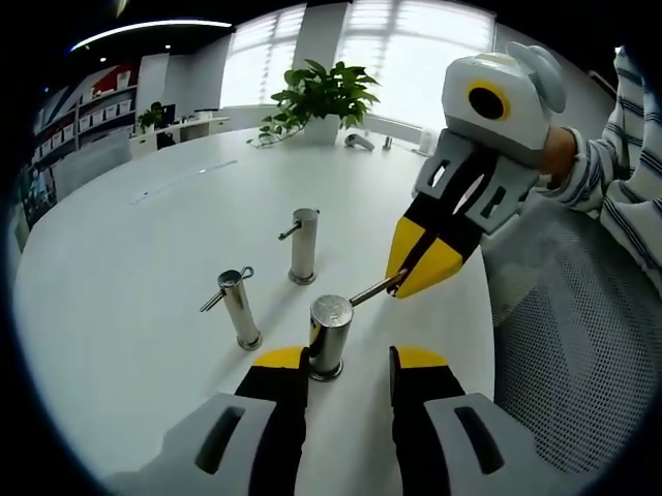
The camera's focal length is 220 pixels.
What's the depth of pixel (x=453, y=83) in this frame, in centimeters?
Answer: Roughly 9.5 cm from the viewpoint.
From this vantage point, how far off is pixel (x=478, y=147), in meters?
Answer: It's 0.125 m away.
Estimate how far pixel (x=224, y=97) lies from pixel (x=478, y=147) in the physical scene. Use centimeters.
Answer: 420.8 cm or so.
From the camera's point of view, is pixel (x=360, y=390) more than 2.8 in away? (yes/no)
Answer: yes
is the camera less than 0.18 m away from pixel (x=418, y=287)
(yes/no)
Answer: yes
